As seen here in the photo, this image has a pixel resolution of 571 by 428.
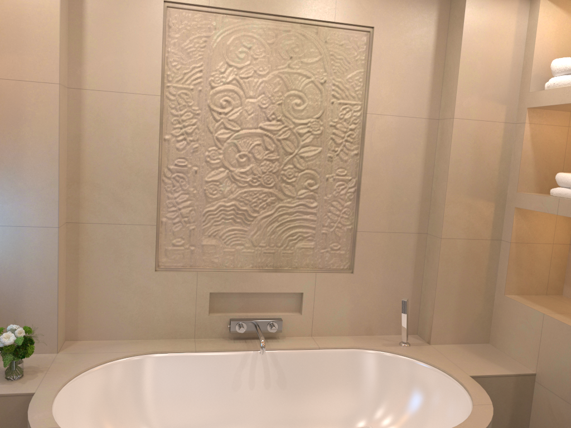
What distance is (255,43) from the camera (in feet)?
8.19

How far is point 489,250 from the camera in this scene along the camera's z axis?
274 centimetres

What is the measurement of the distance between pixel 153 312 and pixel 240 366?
0.52 meters

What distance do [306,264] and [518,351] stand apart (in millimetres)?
1193

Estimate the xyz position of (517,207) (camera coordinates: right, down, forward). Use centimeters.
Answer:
(123, -4, 263)

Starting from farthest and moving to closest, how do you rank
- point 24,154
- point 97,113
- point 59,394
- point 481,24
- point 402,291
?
point 402,291 → point 481,24 → point 97,113 → point 24,154 → point 59,394

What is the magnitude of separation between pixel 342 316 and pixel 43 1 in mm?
2113

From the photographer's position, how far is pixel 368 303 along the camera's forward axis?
110 inches

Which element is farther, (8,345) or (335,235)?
(335,235)

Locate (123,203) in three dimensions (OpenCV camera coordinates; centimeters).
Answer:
(-80, -5, 244)

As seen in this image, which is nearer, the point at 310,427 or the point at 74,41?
the point at 74,41

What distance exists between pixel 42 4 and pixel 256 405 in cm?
209

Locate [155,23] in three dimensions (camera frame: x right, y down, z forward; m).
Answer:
(-0.62, -0.91, 2.36)

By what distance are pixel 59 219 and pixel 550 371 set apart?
2.41m

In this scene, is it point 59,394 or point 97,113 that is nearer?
point 59,394

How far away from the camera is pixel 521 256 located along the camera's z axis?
8.85 ft

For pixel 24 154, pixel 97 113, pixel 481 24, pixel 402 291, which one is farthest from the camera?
pixel 402 291

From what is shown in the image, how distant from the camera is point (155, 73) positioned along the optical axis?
2.39m

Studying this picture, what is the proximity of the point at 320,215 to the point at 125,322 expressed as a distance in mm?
1159

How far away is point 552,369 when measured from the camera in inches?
92.5

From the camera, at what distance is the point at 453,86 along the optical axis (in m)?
2.61

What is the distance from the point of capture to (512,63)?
2616 millimetres

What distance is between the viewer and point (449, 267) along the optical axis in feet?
8.86
